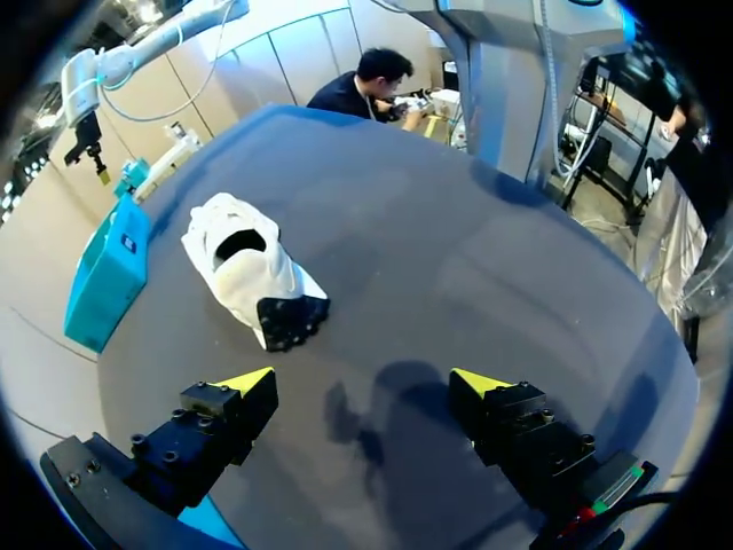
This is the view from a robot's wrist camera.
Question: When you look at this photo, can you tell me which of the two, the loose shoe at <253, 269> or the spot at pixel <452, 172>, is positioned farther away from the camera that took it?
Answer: The spot at pixel <452, 172> lies farther out.

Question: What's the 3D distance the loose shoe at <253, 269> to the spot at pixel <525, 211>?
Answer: Roughly 34.2 centimetres in a straight line.

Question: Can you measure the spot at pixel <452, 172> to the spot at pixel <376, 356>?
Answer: Roughly 29.8 centimetres in a straight line.

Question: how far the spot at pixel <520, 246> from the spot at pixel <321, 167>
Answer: roughly 35.6 centimetres

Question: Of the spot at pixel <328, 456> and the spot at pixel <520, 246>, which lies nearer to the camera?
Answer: That's the spot at pixel <328, 456>.

